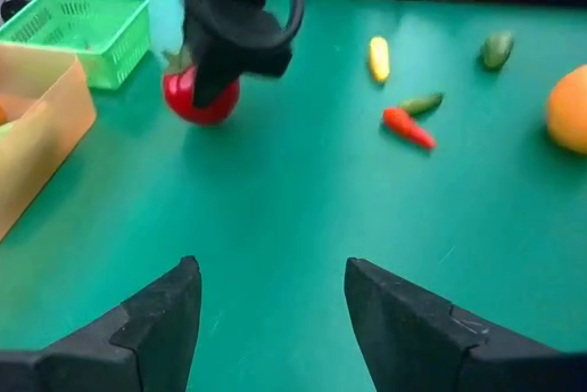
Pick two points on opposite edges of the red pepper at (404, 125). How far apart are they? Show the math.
Physical span ≈ 4.9 cm
Edges: (386, 108), (426, 147)
Span in the image = √((426 − 386)² + (147 − 108)²) = 56 px
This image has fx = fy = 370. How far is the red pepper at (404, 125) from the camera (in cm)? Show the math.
Distance from the camera = focal length × physical span ÷ span in the image = 370 × 4.9 ÷ 56 = 32.4 cm
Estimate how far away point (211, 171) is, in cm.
33.0
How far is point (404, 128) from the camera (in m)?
0.324
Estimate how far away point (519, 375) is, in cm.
4.8
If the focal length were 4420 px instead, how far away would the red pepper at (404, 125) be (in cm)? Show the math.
Distance from the camera = focal length × physical span ÷ span in the image = 4420 × 4.9 ÷ 56 = 386.8 cm
